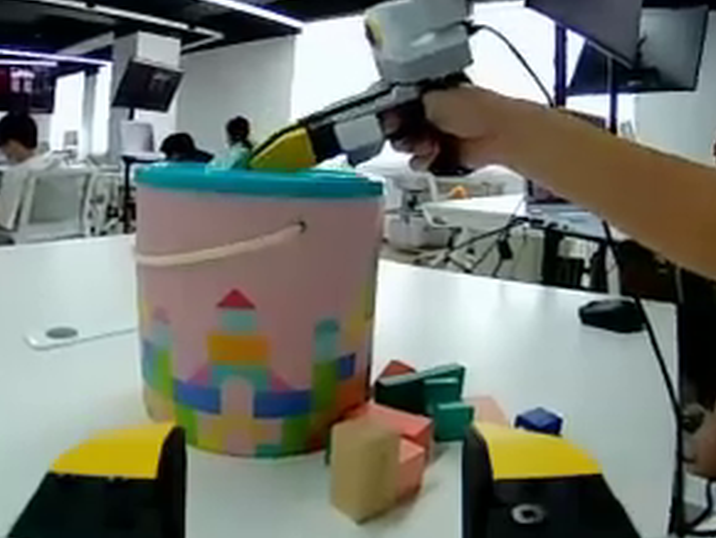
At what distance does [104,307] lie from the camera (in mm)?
645

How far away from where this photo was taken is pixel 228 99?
598.3 centimetres

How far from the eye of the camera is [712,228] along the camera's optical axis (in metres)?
0.34

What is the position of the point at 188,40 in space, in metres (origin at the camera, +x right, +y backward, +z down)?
(-2.155, -5.942, -2.910)

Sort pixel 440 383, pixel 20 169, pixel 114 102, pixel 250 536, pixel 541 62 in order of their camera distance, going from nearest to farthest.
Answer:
pixel 250 536, pixel 440 383, pixel 20 169, pixel 114 102, pixel 541 62

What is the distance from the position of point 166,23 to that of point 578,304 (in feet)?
20.11

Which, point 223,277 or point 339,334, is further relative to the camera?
point 339,334

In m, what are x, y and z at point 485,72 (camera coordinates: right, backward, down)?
(1.232, -4.547, -1.814)

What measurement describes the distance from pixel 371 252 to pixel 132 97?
11.130ft

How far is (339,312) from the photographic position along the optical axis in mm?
357

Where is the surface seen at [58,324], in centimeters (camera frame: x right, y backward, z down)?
(-36.2, -55.6, 7.7)

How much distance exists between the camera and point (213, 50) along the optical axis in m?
5.97

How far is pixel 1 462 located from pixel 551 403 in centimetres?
46.9

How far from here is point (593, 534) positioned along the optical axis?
0.233 feet

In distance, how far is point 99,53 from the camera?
546.0 centimetres

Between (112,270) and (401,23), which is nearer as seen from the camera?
(401,23)

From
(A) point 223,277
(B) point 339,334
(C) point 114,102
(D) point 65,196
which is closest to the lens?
(A) point 223,277

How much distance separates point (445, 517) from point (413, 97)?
292mm

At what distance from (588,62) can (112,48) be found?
18.888 ft

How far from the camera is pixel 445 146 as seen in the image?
40.0 centimetres

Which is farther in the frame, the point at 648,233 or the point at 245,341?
the point at 648,233

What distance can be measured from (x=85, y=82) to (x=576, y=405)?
6409 mm

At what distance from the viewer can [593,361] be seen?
563 mm
